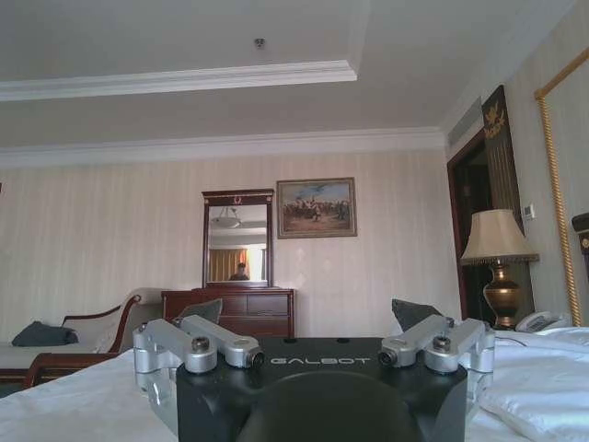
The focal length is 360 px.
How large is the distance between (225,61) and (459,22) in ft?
5.256

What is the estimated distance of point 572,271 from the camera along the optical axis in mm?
1802

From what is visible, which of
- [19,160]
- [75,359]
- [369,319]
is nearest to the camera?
[75,359]

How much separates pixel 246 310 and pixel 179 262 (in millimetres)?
984

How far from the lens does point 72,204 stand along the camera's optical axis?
373.3 cm

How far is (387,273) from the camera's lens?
3.381 metres

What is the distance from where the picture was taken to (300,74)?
2.776 m

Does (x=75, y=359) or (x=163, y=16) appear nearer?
(x=75, y=359)

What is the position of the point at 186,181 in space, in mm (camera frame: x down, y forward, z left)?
(-420, 3699, 1064)

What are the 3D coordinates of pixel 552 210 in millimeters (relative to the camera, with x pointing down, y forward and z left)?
(-67, 1957, -1441)

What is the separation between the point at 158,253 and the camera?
357.5 cm

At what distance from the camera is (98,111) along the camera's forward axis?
3.138 metres

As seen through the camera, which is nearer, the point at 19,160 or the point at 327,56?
the point at 327,56

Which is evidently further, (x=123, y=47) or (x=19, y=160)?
(x=19, y=160)

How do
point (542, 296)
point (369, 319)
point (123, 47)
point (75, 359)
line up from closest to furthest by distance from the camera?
point (75, 359)
point (542, 296)
point (123, 47)
point (369, 319)

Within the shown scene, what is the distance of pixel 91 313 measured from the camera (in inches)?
137.77

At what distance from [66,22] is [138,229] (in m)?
1.920

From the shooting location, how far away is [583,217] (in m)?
1.646

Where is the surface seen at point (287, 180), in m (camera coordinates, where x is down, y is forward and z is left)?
(-0.428, 3.615, 0.024)

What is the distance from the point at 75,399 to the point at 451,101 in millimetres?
3320

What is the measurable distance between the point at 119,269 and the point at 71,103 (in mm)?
1578

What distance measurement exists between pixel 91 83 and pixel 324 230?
235.0cm

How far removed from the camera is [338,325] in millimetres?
3323
